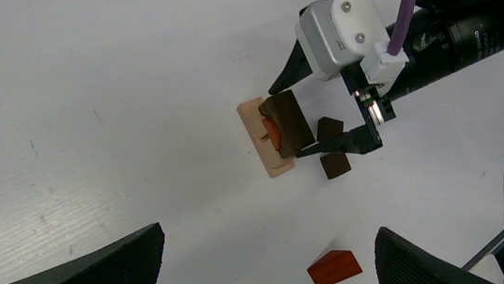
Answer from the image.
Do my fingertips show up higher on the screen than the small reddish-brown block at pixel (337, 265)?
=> Yes.
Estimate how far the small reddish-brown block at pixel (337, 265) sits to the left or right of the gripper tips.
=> Right by 6.9 cm.
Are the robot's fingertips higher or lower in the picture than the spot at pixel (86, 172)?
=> Lower.
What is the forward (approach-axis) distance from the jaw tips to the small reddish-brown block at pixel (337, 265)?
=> 11.8 cm.
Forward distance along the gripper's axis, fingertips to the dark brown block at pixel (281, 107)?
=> 21.2 cm.
